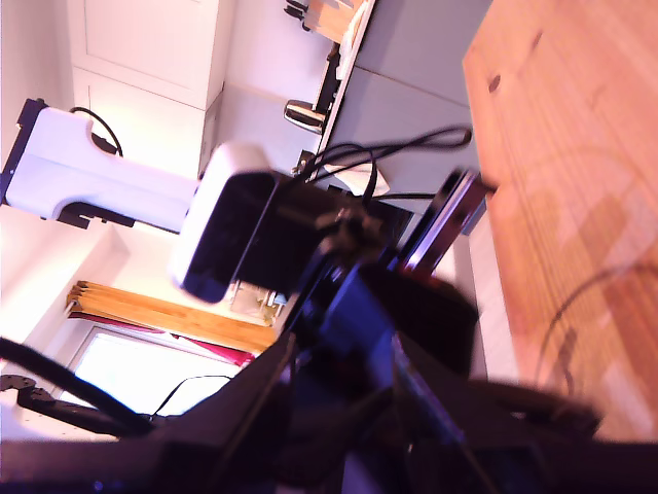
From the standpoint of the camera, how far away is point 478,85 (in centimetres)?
62.1

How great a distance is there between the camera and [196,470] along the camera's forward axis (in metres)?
0.065

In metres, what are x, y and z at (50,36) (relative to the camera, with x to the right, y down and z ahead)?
(-1.392, -1.040, 2.272)

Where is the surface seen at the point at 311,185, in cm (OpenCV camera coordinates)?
(-1.4, -3.6, 26.3)

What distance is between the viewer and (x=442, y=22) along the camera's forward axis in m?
1.761

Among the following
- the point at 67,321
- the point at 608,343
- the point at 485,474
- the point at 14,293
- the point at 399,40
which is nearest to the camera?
the point at 485,474

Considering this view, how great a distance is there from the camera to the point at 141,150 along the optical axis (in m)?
2.540

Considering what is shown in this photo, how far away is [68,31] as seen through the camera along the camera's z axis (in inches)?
86.92

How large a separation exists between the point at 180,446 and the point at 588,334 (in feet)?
0.846

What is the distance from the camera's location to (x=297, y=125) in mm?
2365

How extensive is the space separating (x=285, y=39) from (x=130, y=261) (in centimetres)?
210.1

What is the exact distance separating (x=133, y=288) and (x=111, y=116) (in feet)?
4.618

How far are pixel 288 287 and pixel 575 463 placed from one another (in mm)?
204

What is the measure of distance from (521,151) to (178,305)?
3203mm

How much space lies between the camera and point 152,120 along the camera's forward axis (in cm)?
241.9

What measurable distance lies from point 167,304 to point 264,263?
329.3 centimetres

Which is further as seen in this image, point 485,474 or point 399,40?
point 399,40

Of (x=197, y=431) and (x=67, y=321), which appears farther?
(x=67, y=321)

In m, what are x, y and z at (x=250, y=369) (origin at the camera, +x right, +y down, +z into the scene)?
(-0.019, 0.027, 0.106)

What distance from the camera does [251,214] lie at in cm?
21.7

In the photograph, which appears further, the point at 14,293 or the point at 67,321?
the point at 67,321

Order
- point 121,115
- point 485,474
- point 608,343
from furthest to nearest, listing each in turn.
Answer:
1. point 121,115
2. point 608,343
3. point 485,474

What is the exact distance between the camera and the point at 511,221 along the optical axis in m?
0.398
